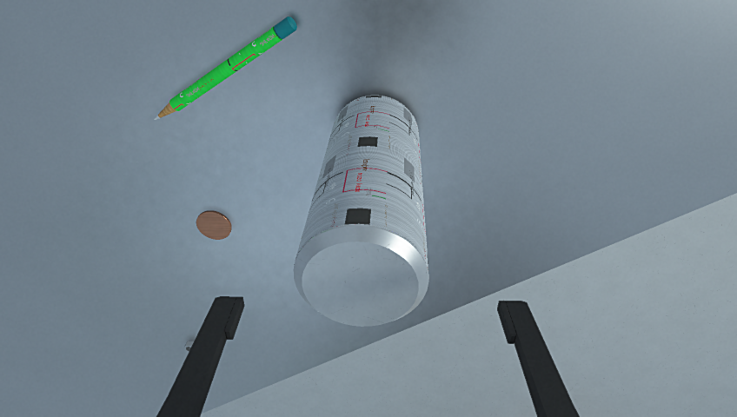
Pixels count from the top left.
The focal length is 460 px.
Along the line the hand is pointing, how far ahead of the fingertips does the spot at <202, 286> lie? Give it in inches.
6.9 inches.
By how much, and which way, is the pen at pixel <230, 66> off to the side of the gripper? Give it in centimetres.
8.0 centimetres left.
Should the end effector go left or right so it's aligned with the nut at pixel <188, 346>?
Left.
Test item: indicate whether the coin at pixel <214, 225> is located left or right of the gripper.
Left.
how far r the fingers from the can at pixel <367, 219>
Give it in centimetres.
3.5 centimetres.
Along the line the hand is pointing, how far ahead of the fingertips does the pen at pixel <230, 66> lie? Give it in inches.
6.0 inches.
